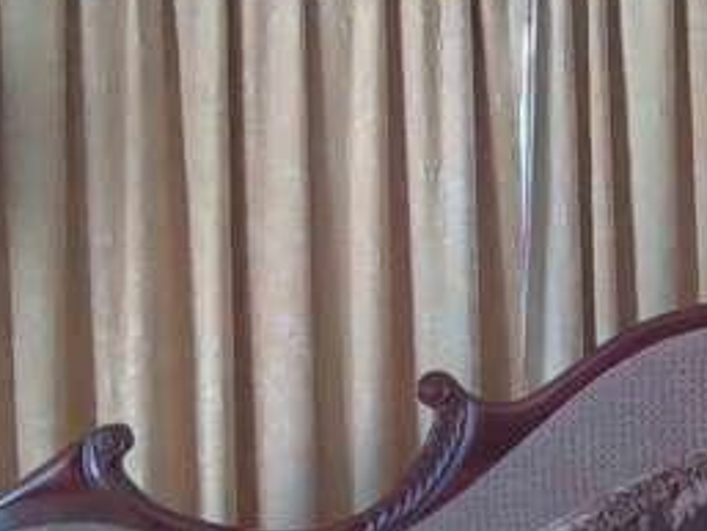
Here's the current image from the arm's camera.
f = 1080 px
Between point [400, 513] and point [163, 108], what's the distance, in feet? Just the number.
3.7
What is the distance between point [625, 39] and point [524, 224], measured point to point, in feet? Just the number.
1.5
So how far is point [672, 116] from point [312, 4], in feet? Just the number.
2.7
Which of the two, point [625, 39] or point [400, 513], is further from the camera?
point [625, 39]
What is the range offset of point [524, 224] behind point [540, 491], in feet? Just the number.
2.0
